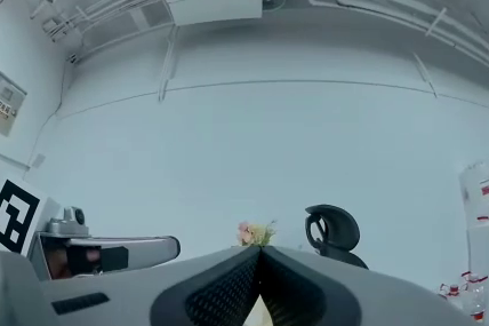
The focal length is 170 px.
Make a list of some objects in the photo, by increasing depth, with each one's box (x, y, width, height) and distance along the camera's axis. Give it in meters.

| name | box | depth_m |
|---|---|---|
| pink flower bouquet | [238, 221, 37, 25] | 0.523 |
| black office chair | [305, 205, 63, 64] | 0.554 |

